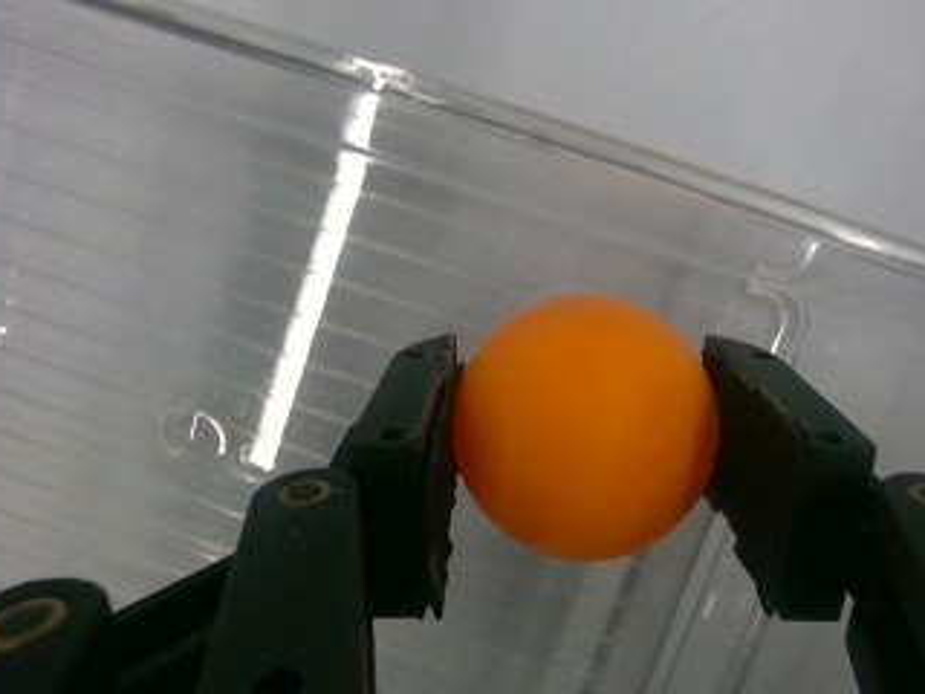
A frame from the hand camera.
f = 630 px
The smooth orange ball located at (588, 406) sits 8.0 centimeters from the camera.
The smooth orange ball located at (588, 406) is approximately 3.5 centimeters in width.
